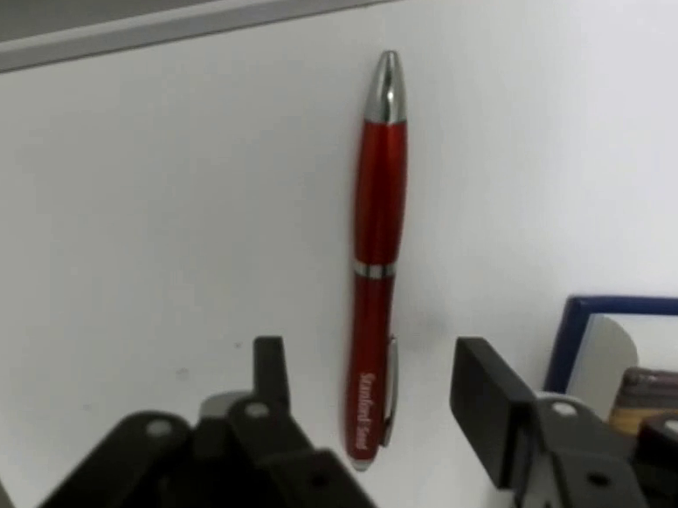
**what depth is the red pen at
Answer in centimetres.**
16.5cm

**Hey, how wide's the red pen? Answer in centimetres.**
1.1cm

**What's the distance to the white countertop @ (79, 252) from the camera position? Answer in centimetres.**
19.0cm

**If you measured straight from the red pen @ (382, 195) to the white countertop with a ruler, what would you get? Answer in centimetres.**
8.9cm

